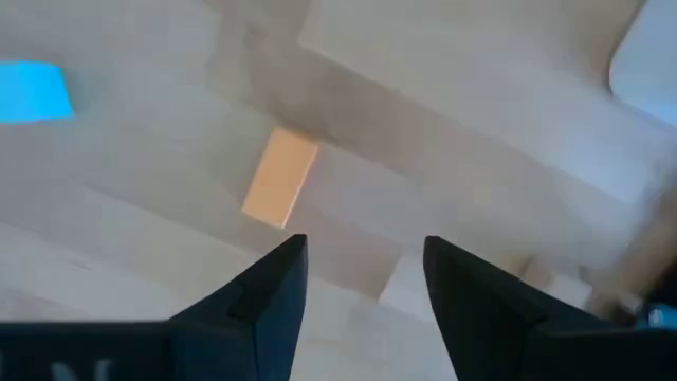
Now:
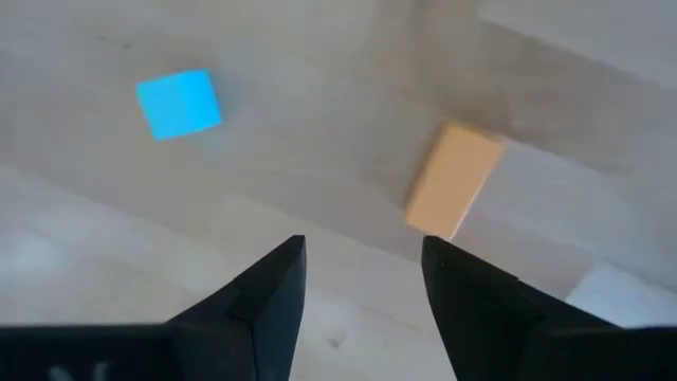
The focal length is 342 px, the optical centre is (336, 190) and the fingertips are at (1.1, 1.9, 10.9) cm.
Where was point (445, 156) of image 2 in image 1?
[270, 154]
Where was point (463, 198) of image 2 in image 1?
[288, 190]
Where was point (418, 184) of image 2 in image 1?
[252, 179]
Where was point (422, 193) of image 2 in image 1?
[253, 185]
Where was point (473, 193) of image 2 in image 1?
[295, 186]
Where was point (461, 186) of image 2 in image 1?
[285, 180]
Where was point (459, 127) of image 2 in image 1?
[283, 131]
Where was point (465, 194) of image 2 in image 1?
[289, 187]
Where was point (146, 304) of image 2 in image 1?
out of view
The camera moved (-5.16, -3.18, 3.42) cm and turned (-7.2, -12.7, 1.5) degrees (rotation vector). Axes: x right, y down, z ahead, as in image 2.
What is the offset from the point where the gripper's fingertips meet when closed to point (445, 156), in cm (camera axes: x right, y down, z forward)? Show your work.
Match in image 1: (270, 154)
Lens distortion: small
With the camera's turn undone = (270, 154) rotated by (7.2, 12.7, -1.5) degrees = (345, 111)
Shift in x = 345 - 445 = -100 px
Pixels from centre = 345 - 336 = 9 px
Depth = (focal length * move right - pixels from centre * move ahead) / shift = (342 * (-5.16) - 9 * 3.42) / (-100) = (-1764.72 - 30.78) / (-100) = -1795.5 / (-100) = 18.0 cm
Right of the camera = (x - centre x) * depth / focal length = (445 - 336) * 18.0 / 342 = 5.7 cm
Down from the camera = (y - centre y) * depth / focal length = (156 - 190) * 18.0 / 342 = -1.8 cm
Offset = (right, down, depth) - fingertips = (5.7, -1.8, 18.0) - (1.1, 1.9, 10.9) = (4.6, -3.7, 7.1) cm
If I closed now, would that point be between the fingertips? no
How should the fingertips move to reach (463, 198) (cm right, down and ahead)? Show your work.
Match in image 1: (288, 190)
Lens distortion: small
With the camera's turn undone = (288, 190) rotated by (7.2, 12.7, -1.5) degrees = (364, 147)
Shift in x = 364 - 463 = -99 px
Pixels from centre = 364 - 336 = 28 px
Depth = (focal length * move right - pixels from centre * move ahead) / shift = (342 * (-5.16) - 28 * 3.42) / (-99) = (-1764.72 - 95.76) / (-99) = -1860.48 / (-99) = 18.8 cm
Right of the camera = (x - centre x) * depth / focal length = (463 - 336) * 18.8 / 342 = 7.0 cm
Down from the camera = (y - centre y) * depth / focal length = (198 - 190) * 18.8 / 342 = 0.4 cm
Offset = (right, down, depth) - fingertips = (7.0, 0.4, 18.8) - (1.1, 1.9, 10.9) = (5.9, -1.5, 7.9) cm
If I closed now, would that point be between the fingertips? no
